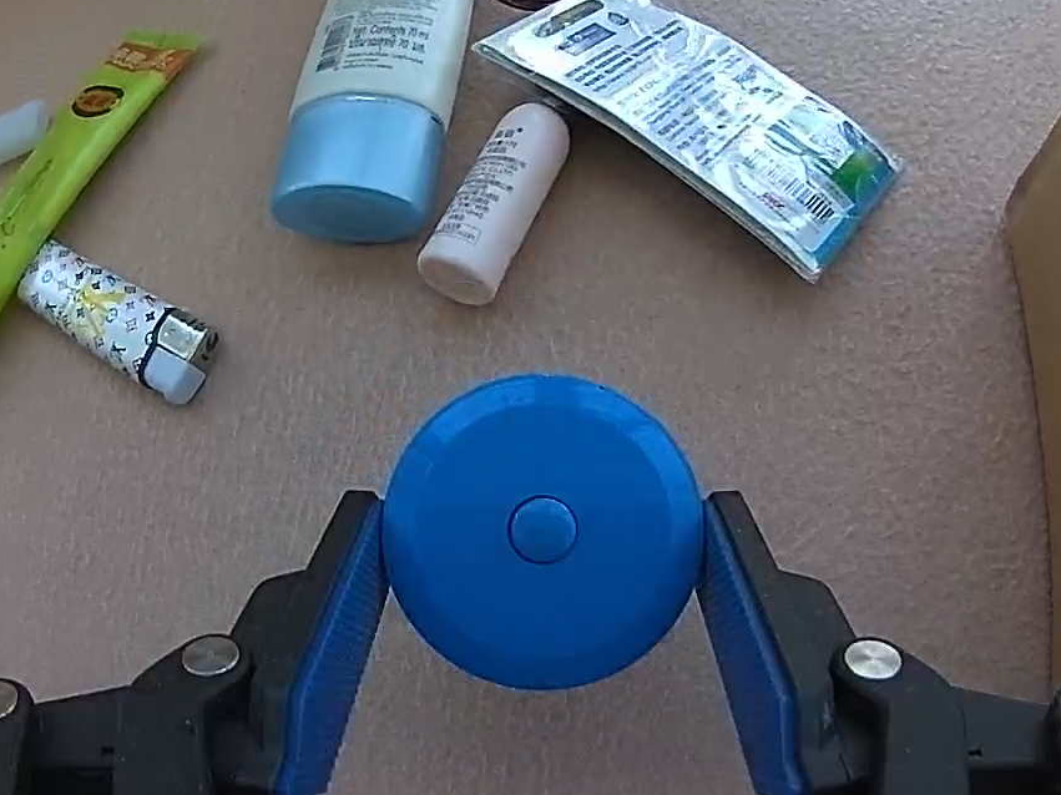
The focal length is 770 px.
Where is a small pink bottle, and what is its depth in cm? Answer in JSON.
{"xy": [499, 202], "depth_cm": 18.1}
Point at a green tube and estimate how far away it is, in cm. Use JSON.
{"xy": [38, 221], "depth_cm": 20.9}
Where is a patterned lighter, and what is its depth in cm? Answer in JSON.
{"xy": [119, 327], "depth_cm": 19.2}
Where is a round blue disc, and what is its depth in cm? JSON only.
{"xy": [542, 526], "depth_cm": 10.4}
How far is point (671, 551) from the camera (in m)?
0.10
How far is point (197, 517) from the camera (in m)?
0.18
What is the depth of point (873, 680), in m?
0.07
